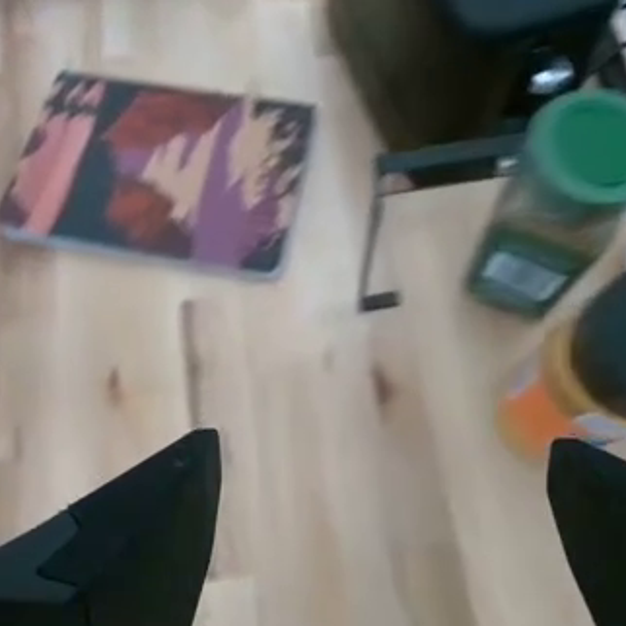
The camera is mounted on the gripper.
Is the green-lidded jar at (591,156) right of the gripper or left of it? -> That's right.
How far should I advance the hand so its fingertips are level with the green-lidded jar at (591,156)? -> Around 121 mm forward.
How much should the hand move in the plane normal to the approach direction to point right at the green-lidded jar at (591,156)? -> You'd move 75 mm right and 45 mm up.
